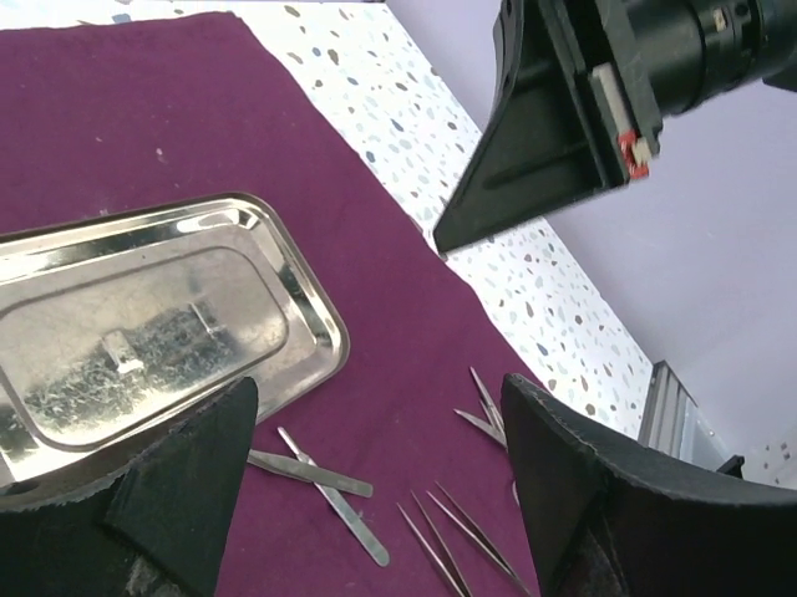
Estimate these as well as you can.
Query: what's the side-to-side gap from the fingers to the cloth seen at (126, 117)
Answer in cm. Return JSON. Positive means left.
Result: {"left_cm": 20.1}
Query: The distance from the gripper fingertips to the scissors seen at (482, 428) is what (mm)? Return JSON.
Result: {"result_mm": 332}
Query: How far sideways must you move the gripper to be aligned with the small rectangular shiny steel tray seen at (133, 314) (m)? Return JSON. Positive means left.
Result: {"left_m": 0.163}
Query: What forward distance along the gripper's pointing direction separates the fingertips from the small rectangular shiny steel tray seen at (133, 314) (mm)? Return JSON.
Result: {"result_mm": 117}
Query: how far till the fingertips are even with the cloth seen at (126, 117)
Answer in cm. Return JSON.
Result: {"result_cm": 26.6}
